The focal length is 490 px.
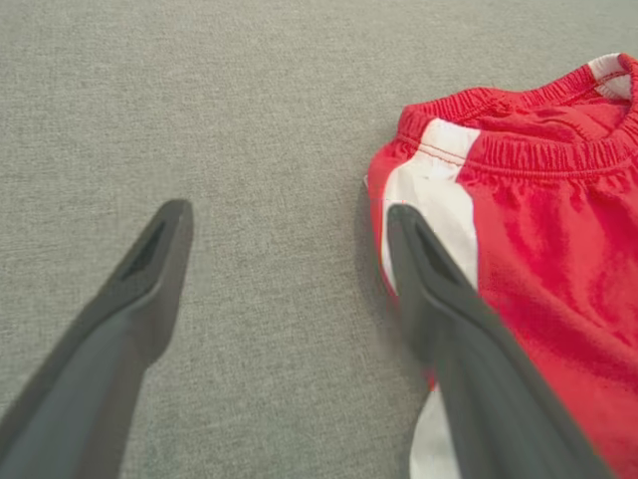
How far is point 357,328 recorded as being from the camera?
8.25 inches

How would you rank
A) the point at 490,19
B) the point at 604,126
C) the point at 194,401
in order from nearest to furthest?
the point at 194,401 → the point at 604,126 → the point at 490,19

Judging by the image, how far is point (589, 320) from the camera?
0.189 meters

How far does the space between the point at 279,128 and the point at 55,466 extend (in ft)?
0.717

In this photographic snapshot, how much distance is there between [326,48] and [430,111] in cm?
9.2

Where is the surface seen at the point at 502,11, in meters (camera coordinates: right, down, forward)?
(0.154, -0.191, 0.405)

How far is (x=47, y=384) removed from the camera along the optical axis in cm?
6.4

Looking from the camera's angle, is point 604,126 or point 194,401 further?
point 604,126

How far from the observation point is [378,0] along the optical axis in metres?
0.378

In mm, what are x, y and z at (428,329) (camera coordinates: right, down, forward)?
(18, 15, 85)

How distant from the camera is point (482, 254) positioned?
0.633 feet

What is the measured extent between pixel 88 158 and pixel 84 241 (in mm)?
47

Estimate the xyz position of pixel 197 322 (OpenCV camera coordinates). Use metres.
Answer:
(-0.049, 0.033, 0.194)

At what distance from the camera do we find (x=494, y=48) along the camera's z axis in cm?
35.5

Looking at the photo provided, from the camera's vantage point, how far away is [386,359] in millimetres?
206

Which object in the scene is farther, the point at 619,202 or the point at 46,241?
the point at 619,202

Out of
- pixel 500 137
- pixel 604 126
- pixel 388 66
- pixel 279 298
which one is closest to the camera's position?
pixel 279 298

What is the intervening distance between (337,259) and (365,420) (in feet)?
0.222

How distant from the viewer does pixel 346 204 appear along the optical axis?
24.1 centimetres

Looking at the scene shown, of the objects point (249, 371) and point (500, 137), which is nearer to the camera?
point (249, 371)

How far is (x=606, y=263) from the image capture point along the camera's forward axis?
0.209 m

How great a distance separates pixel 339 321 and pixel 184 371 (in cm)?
6.6

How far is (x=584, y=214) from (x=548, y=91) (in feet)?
0.396
